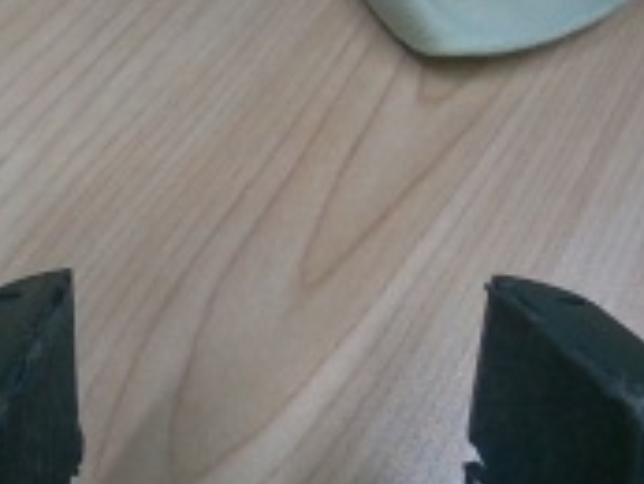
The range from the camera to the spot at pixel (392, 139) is 15.9 centimeters.
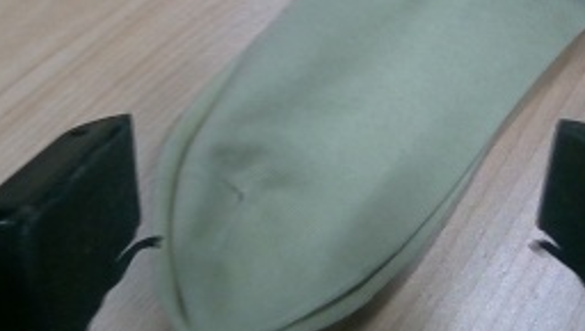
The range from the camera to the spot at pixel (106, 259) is 8.4 centimeters.
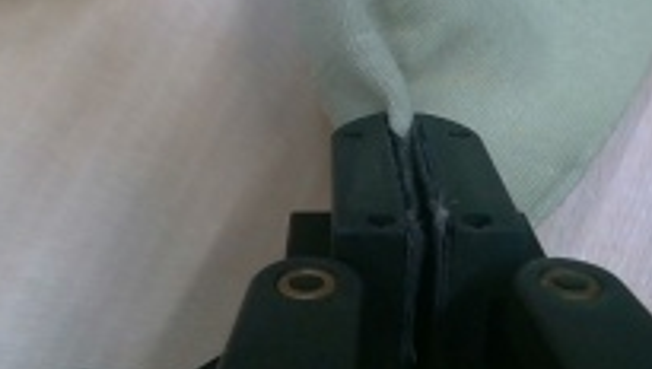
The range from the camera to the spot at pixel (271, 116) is 14.3 centimeters.
